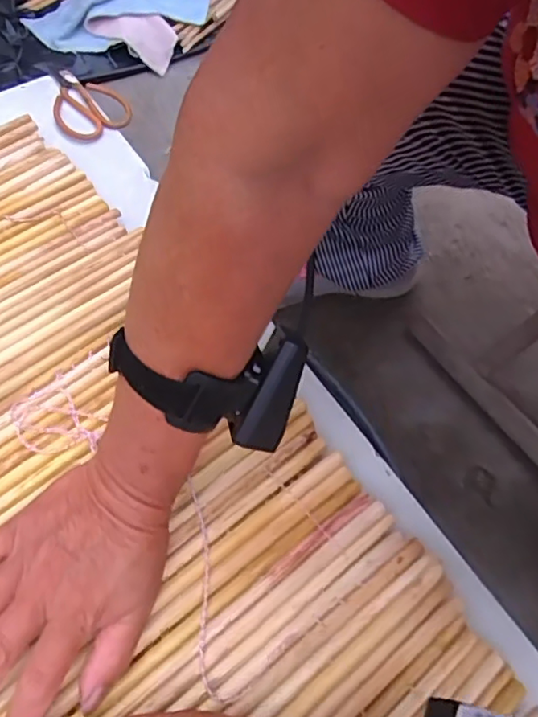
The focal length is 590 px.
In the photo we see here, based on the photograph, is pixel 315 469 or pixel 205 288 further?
pixel 315 469

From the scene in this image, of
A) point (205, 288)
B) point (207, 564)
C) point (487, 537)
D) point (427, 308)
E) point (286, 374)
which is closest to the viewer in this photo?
point (205, 288)

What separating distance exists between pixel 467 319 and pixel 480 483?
0.636ft

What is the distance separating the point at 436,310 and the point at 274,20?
1.955ft

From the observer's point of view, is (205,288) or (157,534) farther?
(157,534)

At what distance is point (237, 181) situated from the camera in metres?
0.22

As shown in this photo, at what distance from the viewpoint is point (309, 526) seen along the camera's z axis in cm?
41.1

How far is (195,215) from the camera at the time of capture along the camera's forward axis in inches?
9.20

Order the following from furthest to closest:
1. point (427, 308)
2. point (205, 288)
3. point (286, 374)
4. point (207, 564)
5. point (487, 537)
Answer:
point (427, 308) → point (487, 537) → point (207, 564) → point (286, 374) → point (205, 288)

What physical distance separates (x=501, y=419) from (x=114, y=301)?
45.9 cm

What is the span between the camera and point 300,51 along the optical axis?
18.4 centimetres

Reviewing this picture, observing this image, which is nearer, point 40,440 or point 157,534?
point 157,534

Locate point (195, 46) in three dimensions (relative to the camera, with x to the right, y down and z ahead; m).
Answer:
(-0.120, -0.513, 0.897)

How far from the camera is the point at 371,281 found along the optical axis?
623mm

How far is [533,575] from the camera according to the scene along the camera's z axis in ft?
2.11

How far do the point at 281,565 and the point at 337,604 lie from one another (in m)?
0.04

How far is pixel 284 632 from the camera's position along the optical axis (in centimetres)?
38.2

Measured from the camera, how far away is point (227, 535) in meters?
0.40

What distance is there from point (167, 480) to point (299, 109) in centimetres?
22.6

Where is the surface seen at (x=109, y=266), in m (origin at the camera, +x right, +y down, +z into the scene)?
(-0.131, -0.076, 0.466)

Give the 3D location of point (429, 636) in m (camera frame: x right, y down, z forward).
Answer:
(0.092, 0.162, 0.400)

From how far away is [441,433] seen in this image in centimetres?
67.6

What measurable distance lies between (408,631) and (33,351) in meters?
0.31
